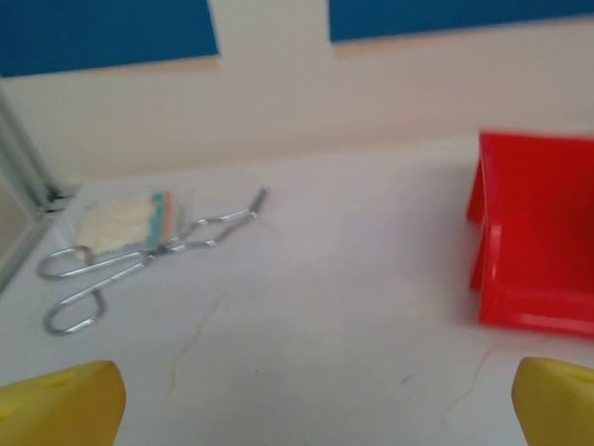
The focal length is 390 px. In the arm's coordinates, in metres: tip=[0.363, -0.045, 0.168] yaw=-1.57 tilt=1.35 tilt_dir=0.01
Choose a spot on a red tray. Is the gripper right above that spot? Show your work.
Red tray: pixel (549, 204)
Spot straight below the gripper: below the picture
Gap right in the picture: about 0.219 m
Gap up in the picture: about 0.261 m
Picture right, in the arm's axes = (cos(yaw), sin(yaw)) = (cos(-1.57), sin(-1.57)) = (0.001, -1.000)
Picture up, in the arm's axes = (-sin(yaw), cos(yaw)) = (1.000, 0.001)
Move = gap right * picture right + gap up * picture up = 0.219 * (0.001, -1.000) + 0.261 * (1.000, 0.001) = (0.261, -0.219) m
Goal = tip + move = (0.363, -0.045) + (0.261, -0.219) = (0.624, -0.264) m
Length of the move = sqrt(0.261^2 + (-0.219)^2) = 0.341 m
Lined up (within 0.02 m)? 0.341 >= 0.02, so no
